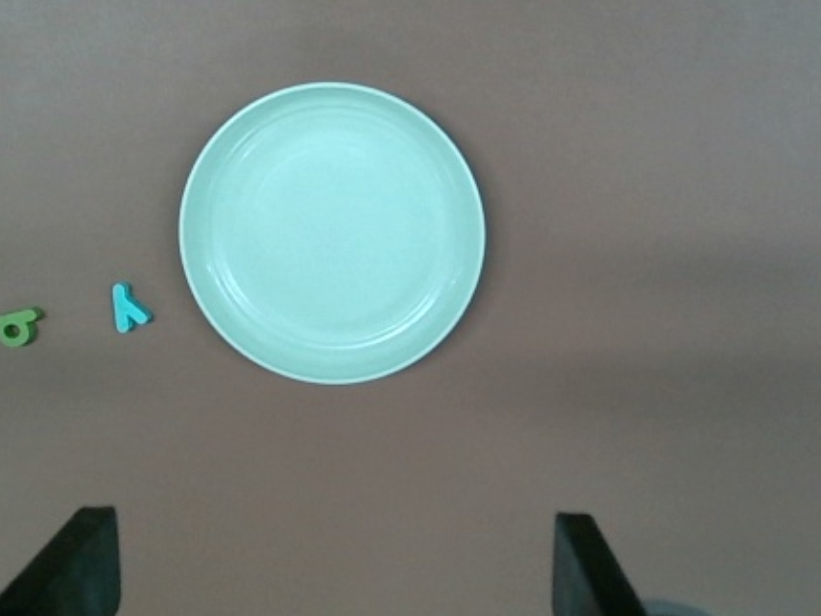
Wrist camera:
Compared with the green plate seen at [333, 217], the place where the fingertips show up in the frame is lower.
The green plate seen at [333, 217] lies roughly 34.7 centimeters from the fingertips.
